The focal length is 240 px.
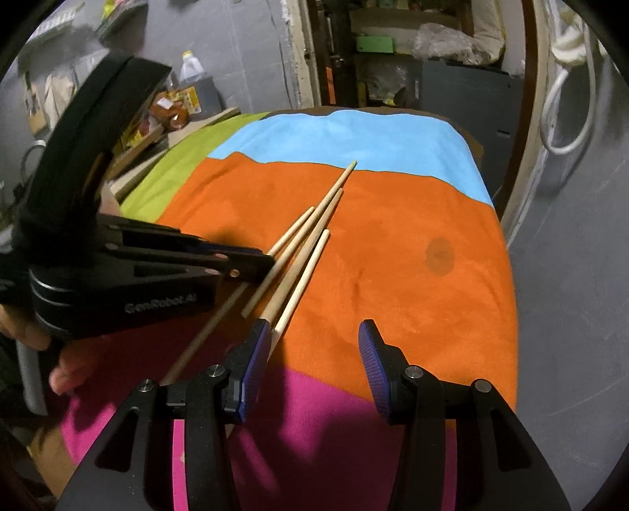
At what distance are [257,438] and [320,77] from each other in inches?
32.42

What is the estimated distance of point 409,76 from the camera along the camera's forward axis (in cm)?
88.6

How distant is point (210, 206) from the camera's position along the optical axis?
0.23 m

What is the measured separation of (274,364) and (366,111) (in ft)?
1.27

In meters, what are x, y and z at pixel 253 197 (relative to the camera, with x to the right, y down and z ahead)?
(-0.057, -0.064, 0.225)

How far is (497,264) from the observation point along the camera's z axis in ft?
0.46

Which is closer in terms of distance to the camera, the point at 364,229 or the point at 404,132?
the point at 364,229

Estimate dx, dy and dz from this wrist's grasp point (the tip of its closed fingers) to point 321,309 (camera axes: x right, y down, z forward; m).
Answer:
(0.005, -0.009, 0.010)

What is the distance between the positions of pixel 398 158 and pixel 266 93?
0.59m

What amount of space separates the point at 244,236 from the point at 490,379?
200mm

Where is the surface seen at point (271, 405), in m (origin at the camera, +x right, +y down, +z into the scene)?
(-0.020, 0.071, 0.104)

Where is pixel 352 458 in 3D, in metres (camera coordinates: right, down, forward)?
(0.018, 0.089, 0.082)

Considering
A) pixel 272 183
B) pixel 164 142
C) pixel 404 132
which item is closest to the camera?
pixel 272 183

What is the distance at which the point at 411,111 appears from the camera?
1.032ft

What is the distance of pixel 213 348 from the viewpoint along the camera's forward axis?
0.428 ft

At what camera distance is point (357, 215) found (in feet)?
0.61

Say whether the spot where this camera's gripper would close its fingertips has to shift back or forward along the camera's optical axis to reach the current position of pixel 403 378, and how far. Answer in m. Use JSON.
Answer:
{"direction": "back", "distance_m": 0.057}

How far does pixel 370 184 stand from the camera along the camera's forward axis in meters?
0.21

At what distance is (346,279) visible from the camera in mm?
151

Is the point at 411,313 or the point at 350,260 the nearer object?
the point at 411,313

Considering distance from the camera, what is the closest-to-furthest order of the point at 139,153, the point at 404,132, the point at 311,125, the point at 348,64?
the point at 404,132 → the point at 311,125 → the point at 139,153 → the point at 348,64

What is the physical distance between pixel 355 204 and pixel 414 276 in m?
0.08

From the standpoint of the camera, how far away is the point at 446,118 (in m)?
0.30

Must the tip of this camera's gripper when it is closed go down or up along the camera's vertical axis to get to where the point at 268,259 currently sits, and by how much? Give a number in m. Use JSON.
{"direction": "up", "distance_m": 0.038}

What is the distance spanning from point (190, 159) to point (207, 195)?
12.9cm

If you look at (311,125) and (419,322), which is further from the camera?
(311,125)

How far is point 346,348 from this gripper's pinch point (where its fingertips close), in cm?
2.1
